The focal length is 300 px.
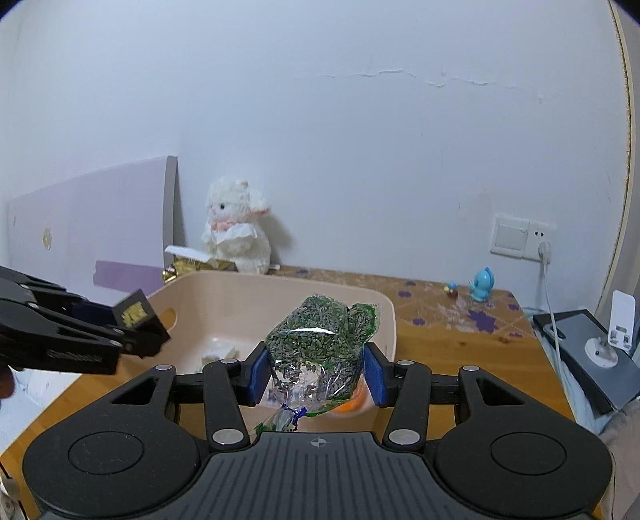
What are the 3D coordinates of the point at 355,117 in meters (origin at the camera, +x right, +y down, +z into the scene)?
(0.074, -0.342, 0.553)

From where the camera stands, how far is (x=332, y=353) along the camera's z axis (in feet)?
0.413

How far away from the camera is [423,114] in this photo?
1.692 feet

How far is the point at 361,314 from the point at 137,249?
0.785 meters

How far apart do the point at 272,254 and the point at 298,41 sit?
20.49 inches

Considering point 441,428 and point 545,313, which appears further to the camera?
point 545,313

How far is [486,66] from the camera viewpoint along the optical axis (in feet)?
1.402

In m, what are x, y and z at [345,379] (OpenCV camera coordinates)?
(0.011, 0.042, 0.124)

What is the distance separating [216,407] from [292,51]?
69.9cm

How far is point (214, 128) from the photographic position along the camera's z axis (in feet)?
2.059

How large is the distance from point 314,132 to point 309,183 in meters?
0.116

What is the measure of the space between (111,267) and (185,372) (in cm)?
62.0

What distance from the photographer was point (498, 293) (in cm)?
60.4

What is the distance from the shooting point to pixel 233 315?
1.415 feet

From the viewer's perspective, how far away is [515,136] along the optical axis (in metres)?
0.476

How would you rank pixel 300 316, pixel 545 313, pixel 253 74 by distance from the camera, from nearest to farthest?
pixel 300 316, pixel 253 74, pixel 545 313

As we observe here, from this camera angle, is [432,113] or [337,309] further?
[432,113]

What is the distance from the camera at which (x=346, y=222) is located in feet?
2.154

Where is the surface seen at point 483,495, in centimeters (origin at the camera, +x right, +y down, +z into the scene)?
(2.9, 3.8, 3.6)

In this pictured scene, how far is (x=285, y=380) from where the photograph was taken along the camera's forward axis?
0.123m

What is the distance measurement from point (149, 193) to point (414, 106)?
67.4 centimetres

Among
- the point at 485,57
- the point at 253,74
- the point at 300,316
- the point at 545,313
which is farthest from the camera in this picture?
the point at 545,313

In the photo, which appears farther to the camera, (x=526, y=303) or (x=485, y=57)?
(x=526, y=303)
